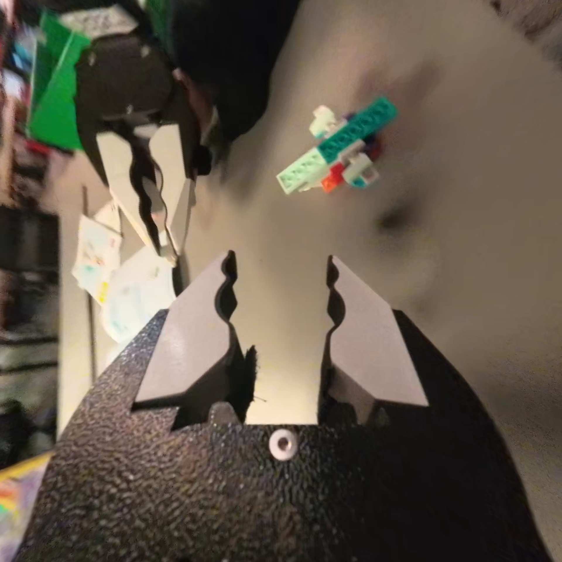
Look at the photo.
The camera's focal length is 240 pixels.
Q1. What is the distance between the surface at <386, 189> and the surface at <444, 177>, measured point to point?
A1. 32 millimeters.

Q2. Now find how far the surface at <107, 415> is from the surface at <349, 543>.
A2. 58 millimeters.

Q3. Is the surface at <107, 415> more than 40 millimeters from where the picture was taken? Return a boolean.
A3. True

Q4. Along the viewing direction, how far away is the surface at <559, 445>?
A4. 107 millimeters.

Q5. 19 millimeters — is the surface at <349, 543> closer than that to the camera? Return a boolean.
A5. False

